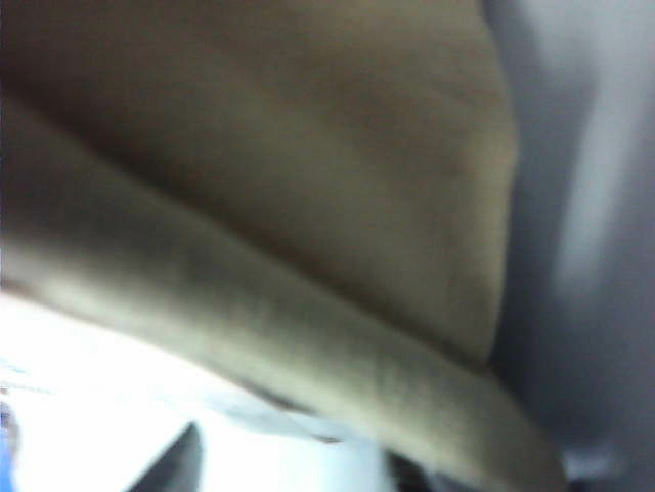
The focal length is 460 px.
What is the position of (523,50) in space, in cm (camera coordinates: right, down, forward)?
(4.0, -4.1, 9.8)

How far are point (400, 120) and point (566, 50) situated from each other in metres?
0.035

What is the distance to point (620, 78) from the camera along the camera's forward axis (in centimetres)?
8.5

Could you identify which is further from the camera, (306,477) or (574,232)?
(306,477)

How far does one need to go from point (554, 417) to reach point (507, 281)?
2.7cm

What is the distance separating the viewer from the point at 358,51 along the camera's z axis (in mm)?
100

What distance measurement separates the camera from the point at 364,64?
0.100 metres

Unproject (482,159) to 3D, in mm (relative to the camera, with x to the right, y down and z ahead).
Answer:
(31, -18, 98)

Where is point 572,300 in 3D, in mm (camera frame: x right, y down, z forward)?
(45, 11, 87)

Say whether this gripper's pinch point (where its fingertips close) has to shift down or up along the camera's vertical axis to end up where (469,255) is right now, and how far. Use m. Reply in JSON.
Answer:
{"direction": "up", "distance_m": 0.035}

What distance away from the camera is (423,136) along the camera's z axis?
3.86 inches

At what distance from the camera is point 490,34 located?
10.3cm

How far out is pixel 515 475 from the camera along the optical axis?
77 mm

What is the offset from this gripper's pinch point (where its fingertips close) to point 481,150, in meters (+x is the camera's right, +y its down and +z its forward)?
(0.040, -0.057, 0.002)

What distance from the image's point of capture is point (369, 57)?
0.329 feet

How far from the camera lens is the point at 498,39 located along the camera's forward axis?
0.102 metres

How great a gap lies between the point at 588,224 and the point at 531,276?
0.046ft

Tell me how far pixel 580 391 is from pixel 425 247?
38 millimetres

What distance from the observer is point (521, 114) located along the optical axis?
3.84 inches

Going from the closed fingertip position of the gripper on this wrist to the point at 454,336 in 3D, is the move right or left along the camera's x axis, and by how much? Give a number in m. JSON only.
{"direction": "right", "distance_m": 0.032}

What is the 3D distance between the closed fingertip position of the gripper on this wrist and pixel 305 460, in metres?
0.051

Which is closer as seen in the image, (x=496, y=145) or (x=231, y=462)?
(x=496, y=145)

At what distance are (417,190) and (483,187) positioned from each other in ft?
0.046

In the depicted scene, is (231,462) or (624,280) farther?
(231,462)
